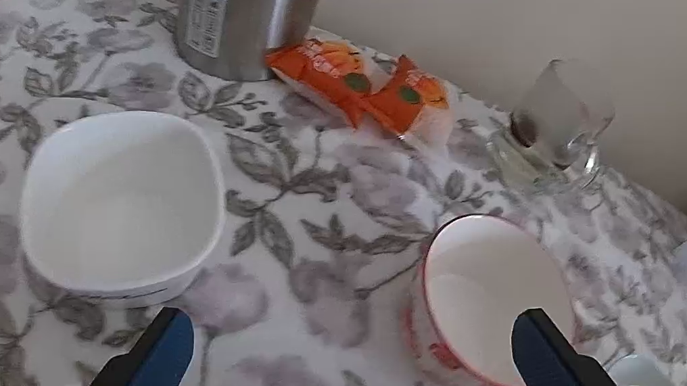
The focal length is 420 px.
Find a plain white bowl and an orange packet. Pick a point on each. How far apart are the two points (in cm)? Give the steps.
Plain white bowl: at (124, 192), depth: about 24.5 cm
Orange packet: at (330, 73), depth: about 33.8 cm
Gap across the image: about 16.7 cm
Depth gap = 33.8 - 24.5 = 9.3 cm
Total distance = sqrt(gap across the image^2 + depth gap^2) = sqrt(16.7^2 + 9.3^2) = 19.1 cm
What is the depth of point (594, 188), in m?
0.440
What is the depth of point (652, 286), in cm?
37.5
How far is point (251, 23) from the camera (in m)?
0.310
